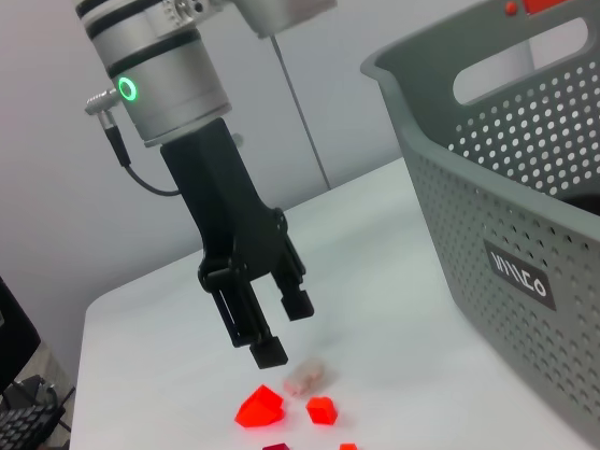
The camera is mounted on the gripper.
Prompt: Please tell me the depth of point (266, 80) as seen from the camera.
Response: approx. 28.6 in

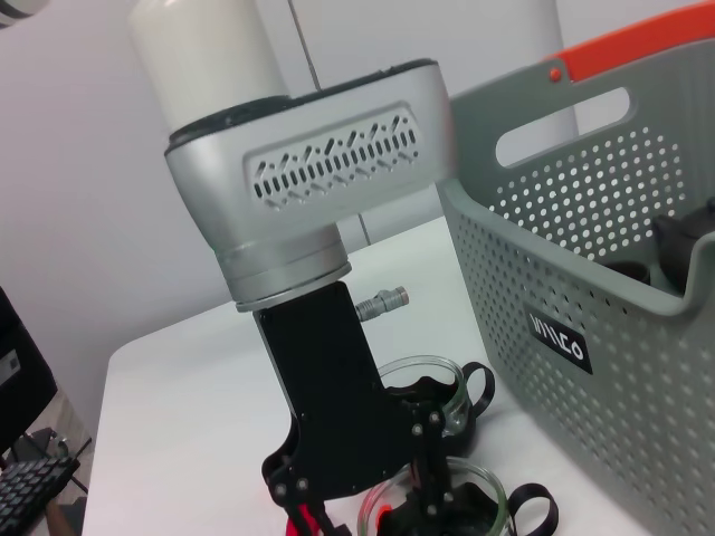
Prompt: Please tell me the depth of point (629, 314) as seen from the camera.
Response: approx. 10.7 in

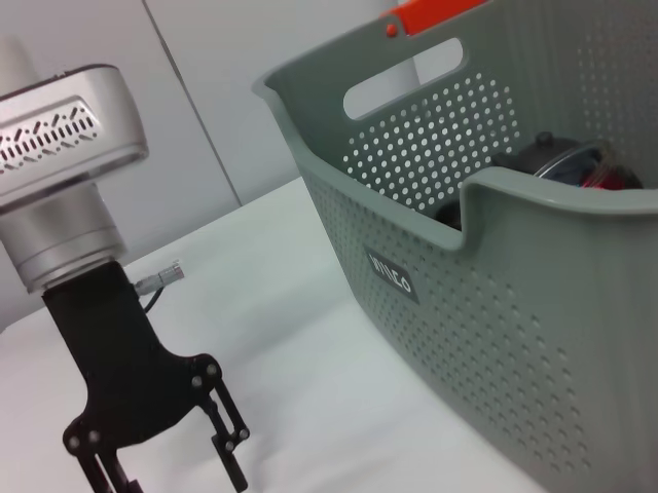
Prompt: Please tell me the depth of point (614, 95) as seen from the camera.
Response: approx. 18.8 in

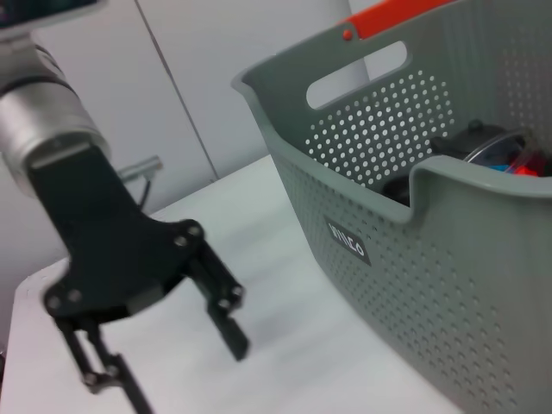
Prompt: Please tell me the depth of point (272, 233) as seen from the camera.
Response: approx. 23.1 in

